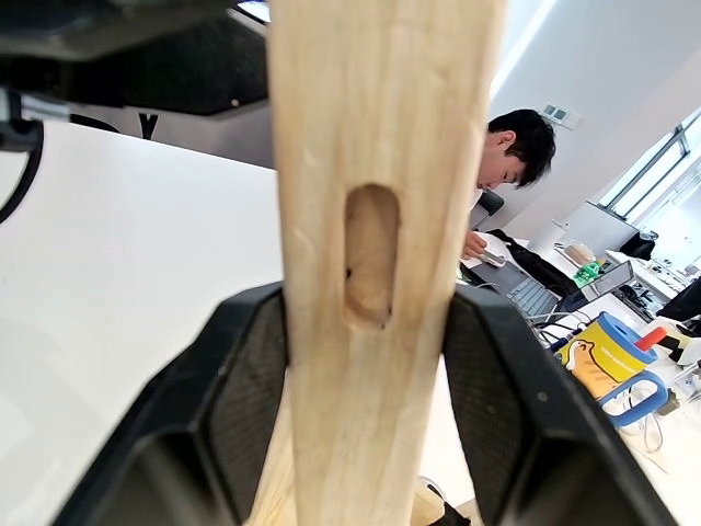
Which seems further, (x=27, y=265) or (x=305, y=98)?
(x=27, y=265)

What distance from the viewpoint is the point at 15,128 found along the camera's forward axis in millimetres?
105

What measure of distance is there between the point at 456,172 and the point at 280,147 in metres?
0.037

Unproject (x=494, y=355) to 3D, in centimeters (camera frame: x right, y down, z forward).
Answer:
(2.5, 1.4, 6.1)

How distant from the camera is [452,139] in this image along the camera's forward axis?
6.7 cm

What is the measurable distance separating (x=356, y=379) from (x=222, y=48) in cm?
10.5

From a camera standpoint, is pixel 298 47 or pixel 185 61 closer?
pixel 298 47

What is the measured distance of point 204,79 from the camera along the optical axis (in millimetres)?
105

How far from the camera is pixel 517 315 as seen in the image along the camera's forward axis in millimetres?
68

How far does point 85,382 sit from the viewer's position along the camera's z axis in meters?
0.285

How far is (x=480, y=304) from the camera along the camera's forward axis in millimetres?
72

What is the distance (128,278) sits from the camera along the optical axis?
1.270ft

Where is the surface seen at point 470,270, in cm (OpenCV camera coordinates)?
(32.9, -2.4, 96.5)

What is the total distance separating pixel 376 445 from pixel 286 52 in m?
0.100

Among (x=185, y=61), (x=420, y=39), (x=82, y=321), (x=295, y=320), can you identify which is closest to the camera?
(x=420, y=39)

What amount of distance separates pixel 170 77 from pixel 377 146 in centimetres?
8.2

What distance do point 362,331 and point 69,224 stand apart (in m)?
0.482

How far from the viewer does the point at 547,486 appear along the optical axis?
5.3 centimetres

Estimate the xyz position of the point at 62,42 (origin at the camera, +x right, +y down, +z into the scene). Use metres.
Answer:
(-0.062, -0.050, 0.068)

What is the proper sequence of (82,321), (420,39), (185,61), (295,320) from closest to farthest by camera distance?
(420,39), (295,320), (185,61), (82,321)

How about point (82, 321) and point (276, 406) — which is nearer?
point (276, 406)

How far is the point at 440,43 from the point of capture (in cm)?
6.2

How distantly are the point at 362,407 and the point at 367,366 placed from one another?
0.045 ft
